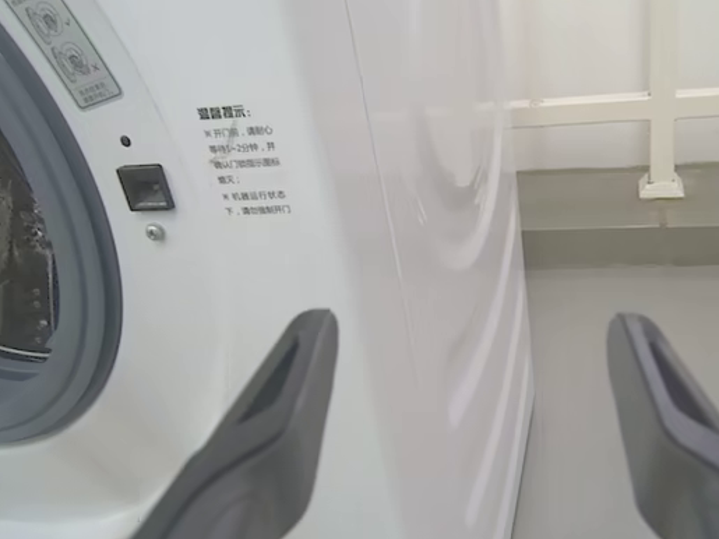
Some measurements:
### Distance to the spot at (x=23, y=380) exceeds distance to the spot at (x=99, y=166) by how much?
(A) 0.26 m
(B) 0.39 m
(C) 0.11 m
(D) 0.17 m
D

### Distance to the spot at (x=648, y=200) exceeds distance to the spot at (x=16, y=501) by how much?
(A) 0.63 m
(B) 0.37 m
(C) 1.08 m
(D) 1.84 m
A

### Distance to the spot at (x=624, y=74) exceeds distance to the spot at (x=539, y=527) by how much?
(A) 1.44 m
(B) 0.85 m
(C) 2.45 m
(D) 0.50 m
D

